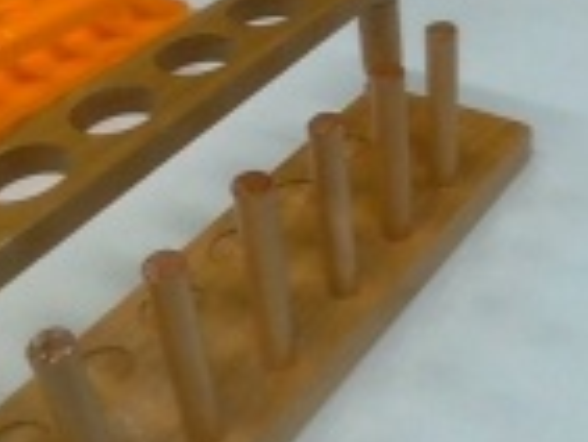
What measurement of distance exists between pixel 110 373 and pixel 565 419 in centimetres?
12.2

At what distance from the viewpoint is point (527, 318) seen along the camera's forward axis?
26.7cm

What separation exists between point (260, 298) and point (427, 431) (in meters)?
0.06

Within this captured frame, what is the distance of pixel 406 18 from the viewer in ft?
1.41

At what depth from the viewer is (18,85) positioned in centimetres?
37.6

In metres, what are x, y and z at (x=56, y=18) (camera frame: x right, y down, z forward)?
(-0.096, -0.083, 0.367)

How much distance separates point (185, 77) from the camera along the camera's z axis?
0.757 feet

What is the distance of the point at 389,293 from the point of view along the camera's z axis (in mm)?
265

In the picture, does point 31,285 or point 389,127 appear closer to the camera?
point 389,127

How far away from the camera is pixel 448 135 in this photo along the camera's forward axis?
0.28 m

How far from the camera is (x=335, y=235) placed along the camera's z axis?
248mm

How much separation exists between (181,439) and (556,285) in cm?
12.3

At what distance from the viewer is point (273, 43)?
241mm

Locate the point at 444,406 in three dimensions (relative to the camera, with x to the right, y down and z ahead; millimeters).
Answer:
(41, 50, 247)

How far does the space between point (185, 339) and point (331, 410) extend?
65 millimetres

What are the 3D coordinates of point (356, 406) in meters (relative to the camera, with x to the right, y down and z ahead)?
(0.017, 0.050, 0.251)

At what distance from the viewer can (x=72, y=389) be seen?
18.0 cm

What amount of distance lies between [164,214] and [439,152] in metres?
0.10

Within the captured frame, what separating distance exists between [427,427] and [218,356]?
0.06m
